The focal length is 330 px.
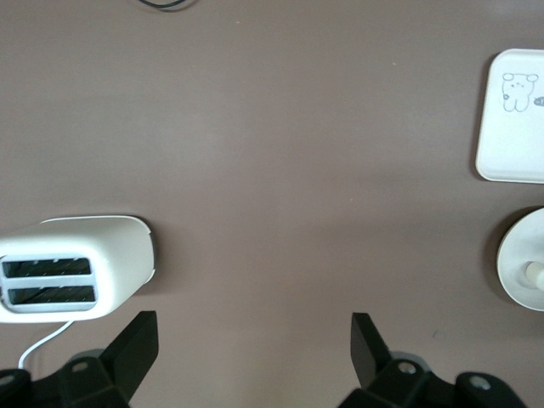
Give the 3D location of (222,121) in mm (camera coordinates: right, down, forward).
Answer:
(-92, -151, 581)

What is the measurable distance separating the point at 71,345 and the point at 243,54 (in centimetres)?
65.2

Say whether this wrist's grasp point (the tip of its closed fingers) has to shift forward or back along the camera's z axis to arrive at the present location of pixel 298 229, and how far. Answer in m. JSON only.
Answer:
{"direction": "forward", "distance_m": 0.445}

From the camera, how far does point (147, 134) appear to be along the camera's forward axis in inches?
23.08

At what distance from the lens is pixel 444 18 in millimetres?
547

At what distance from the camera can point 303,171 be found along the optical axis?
59.2 centimetres

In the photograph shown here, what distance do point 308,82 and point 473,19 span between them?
29.2 centimetres

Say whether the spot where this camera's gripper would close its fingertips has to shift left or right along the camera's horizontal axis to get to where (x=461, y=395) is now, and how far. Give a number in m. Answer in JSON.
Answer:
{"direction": "right", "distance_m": 0.064}

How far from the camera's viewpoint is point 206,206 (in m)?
0.60

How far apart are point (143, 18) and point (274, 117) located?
27.9 cm

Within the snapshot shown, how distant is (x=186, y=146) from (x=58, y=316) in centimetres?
33.2

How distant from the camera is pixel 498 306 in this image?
0.63 meters

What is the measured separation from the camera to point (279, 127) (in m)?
0.58

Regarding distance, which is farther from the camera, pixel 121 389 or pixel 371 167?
pixel 371 167

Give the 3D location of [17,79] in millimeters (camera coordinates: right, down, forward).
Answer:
(-452, -225, 575)

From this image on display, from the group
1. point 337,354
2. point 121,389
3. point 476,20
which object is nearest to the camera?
point 121,389

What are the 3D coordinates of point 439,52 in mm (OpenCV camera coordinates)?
(281, -265, 556)

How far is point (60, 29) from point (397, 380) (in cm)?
71.0

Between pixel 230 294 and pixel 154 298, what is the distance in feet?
0.49

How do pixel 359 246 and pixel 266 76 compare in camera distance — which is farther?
pixel 359 246

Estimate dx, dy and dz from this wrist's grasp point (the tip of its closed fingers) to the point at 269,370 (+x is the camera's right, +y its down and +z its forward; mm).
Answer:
(1, 263, 492)

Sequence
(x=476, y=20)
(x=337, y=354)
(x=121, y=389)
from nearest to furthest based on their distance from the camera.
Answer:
(x=121, y=389) → (x=476, y=20) → (x=337, y=354)

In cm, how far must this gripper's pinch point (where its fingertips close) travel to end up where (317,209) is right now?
45.1

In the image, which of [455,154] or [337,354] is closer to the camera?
[455,154]

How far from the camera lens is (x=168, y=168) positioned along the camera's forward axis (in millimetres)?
596

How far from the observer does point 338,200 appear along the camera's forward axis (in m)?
0.60

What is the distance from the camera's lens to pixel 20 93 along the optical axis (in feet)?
1.90
